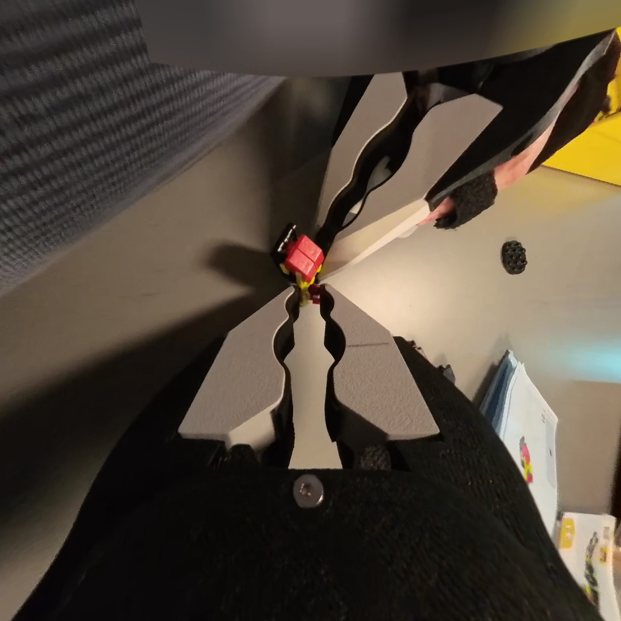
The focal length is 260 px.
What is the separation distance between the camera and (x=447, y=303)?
20.8cm

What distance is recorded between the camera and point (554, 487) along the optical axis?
8.63 inches

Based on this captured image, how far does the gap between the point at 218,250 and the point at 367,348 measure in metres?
0.096

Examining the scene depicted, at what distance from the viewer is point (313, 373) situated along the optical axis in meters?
0.158

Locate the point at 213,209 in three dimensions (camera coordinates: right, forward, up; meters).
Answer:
(-0.052, 0.140, 0.054)

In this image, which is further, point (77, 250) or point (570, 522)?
point (570, 522)

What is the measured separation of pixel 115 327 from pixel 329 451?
0.438ft

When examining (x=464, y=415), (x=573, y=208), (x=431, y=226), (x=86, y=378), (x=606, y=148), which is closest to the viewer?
(x=464, y=415)

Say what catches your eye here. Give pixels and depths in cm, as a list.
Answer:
- open instruction booklet [525, 419]: 21.5 cm
- small lego assembly [303, 257]: 12.4 cm

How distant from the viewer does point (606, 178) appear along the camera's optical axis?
319 mm

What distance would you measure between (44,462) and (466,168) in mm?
209

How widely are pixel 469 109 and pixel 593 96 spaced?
65 mm

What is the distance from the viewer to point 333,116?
0.575 ft

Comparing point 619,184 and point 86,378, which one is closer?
point 86,378

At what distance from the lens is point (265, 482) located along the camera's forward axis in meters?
0.052

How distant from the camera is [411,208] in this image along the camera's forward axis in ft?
0.382

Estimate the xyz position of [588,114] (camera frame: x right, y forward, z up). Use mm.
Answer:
(132, 124, 93)

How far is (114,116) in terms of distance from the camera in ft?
0.200
